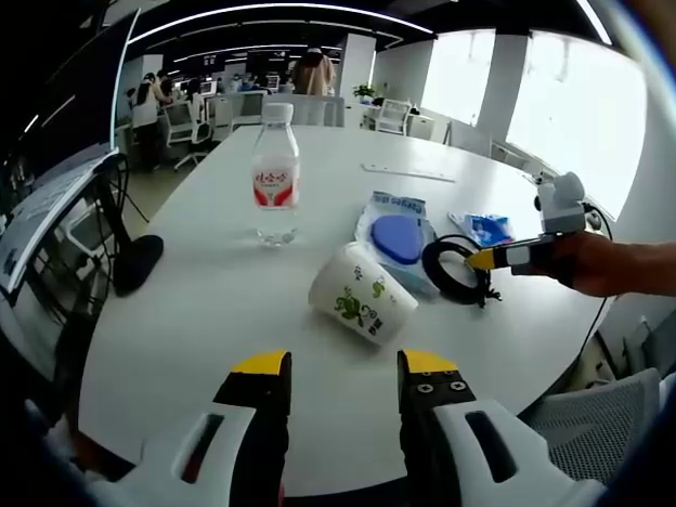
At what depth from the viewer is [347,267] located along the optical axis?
18.7 cm

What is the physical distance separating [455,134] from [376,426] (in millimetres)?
1740

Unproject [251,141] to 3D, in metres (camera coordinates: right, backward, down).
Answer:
(-0.296, -0.676, -0.381)

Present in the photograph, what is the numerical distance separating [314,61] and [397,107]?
1.398m

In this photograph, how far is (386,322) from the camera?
0.566 feet

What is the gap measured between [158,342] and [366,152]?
71.2 centimetres

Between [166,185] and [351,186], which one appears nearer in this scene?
[351,186]

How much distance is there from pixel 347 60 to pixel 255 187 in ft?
18.511

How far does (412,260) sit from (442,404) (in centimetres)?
23.1

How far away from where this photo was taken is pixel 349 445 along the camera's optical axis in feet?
0.421

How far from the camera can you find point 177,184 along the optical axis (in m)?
1.952

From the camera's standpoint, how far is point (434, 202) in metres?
0.457

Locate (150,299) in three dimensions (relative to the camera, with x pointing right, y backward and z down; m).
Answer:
(-0.219, -0.195, 0.053)

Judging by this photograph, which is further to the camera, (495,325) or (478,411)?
(495,325)

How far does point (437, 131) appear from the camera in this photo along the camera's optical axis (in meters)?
3.269

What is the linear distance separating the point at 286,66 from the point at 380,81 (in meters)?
3.104

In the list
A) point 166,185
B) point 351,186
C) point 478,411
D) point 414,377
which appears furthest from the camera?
point 166,185

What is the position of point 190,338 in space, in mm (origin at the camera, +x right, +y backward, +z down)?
(-143, -176, 82)

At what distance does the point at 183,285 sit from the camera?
220mm

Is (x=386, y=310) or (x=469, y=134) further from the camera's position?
(x=469, y=134)

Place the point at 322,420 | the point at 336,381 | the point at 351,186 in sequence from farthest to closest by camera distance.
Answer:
the point at 351,186, the point at 336,381, the point at 322,420

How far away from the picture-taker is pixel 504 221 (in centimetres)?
38.0

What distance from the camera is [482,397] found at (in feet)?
0.513
